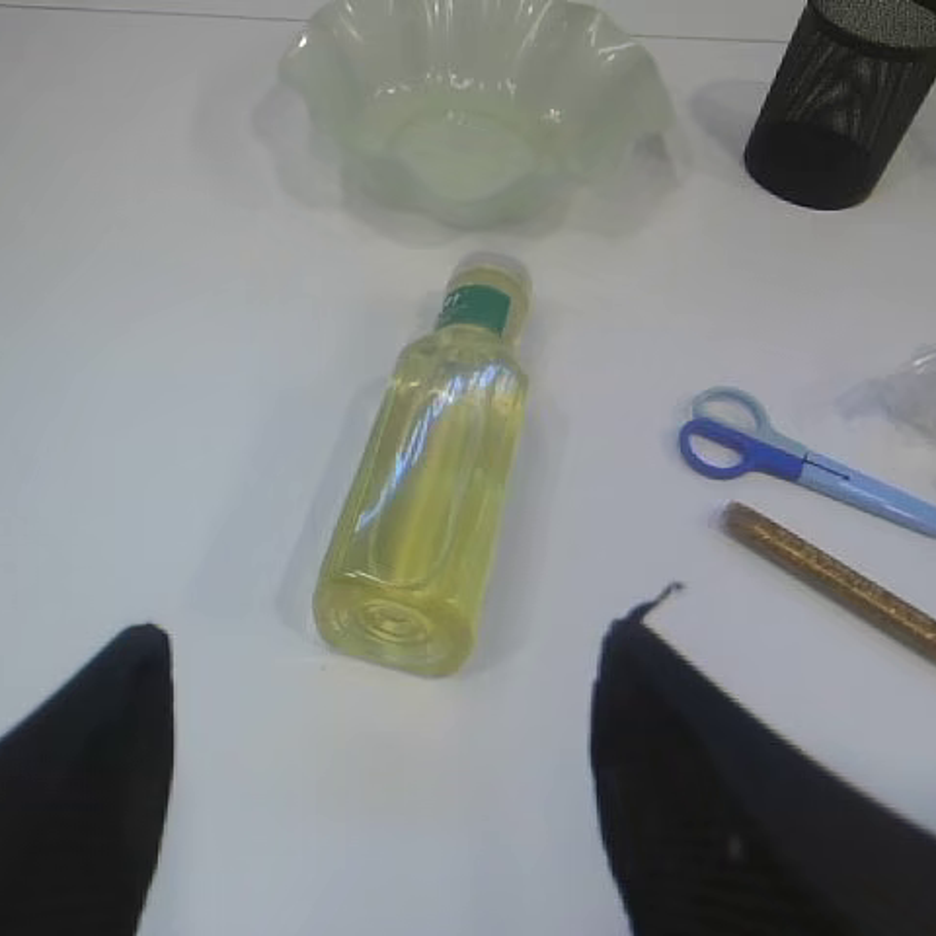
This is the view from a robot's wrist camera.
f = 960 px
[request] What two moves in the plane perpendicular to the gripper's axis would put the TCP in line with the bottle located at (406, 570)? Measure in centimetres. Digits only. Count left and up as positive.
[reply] [-1.1, -9.5]
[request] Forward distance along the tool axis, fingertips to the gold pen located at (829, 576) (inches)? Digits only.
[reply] 10.1
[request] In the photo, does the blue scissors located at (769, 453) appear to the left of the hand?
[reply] No.
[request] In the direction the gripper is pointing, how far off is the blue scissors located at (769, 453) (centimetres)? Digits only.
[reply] 31.5
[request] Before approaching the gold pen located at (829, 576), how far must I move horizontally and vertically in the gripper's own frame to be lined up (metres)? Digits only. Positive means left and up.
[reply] [-0.190, -0.127]
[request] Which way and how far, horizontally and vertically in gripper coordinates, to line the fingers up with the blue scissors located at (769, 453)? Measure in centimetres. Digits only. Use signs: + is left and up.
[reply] [-18.3, -9.6]
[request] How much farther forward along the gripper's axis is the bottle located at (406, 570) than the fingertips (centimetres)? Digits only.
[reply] 20.2
